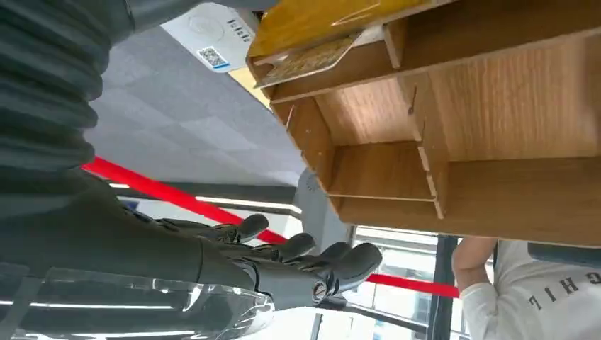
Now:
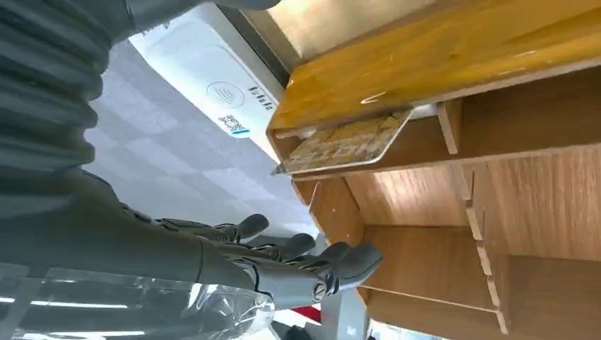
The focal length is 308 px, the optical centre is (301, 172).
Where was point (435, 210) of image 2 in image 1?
[392, 128]
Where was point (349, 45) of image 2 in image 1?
out of view
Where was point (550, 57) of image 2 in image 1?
out of view
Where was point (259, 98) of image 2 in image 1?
[237, 31]
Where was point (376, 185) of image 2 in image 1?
[343, 109]
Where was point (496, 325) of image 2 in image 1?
[435, 213]
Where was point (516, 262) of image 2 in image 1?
[454, 166]
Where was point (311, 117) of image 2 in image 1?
[283, 44]
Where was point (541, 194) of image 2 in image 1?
[472, 106]
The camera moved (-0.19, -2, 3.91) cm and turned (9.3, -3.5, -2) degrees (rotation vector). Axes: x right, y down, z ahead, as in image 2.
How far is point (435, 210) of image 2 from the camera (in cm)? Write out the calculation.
Match in image 1: (392, 128)
Lens distortion: small
Corrected for the turn = (392, 128) rotated by (-9.3, 3.5, 2) degrees = (413, 181)
Parallax in y = 181 − 210 = -29 px
Pixels from centre = 181 − 172 = 9 px
Depth = (focal length × move down − pixels from centre × move ahead) / parallax = (308 × (-2) − 9 × 3.91) / (-29) = (-616 − 35.19) / (-29) = -651.19 / (-29) = 22.5 cm
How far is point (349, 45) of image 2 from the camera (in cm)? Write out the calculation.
Match in image 1: out of view, so can't triangulate
Depth ≈ 18.9 cm
